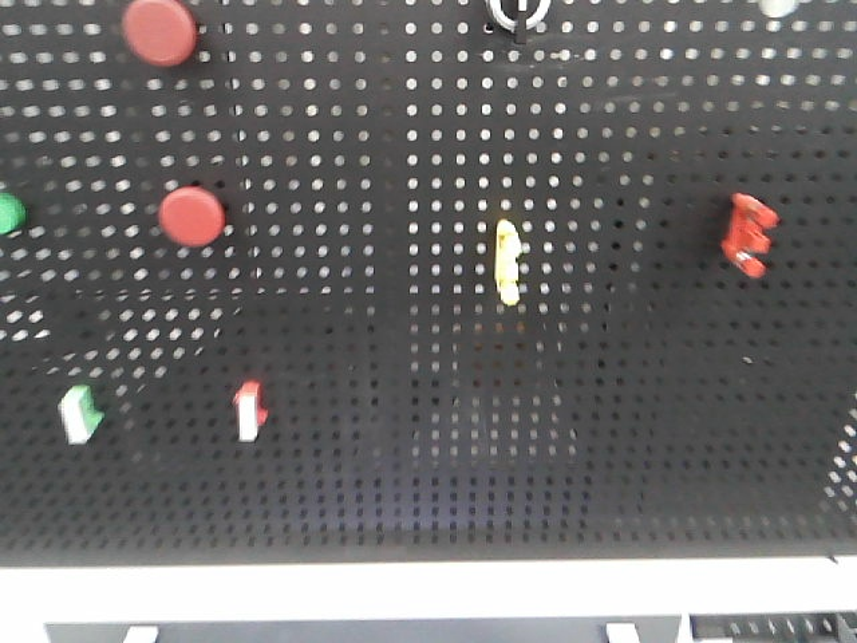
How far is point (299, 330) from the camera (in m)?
0.491
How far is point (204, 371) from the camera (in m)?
0.504
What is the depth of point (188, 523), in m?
0.572
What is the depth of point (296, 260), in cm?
46.3
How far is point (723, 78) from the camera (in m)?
0.417
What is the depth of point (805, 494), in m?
0.564
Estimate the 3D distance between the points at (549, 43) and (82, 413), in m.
0.423
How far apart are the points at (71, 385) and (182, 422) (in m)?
0.086
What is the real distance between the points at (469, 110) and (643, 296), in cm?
18.7
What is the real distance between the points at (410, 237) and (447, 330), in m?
0.078
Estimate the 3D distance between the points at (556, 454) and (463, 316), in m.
0.148
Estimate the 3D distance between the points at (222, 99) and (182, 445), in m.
0.277
